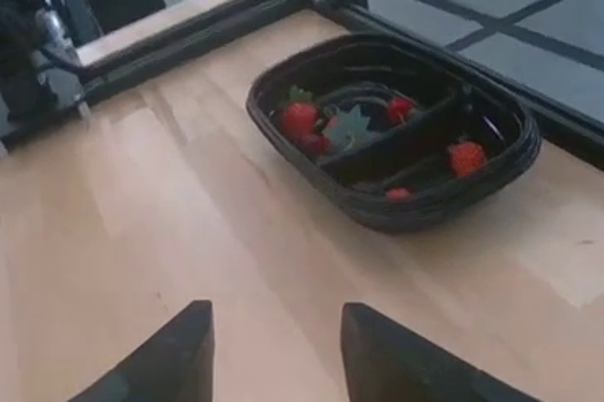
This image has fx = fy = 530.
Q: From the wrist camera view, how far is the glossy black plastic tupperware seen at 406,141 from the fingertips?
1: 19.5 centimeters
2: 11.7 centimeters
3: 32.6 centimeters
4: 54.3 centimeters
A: 3
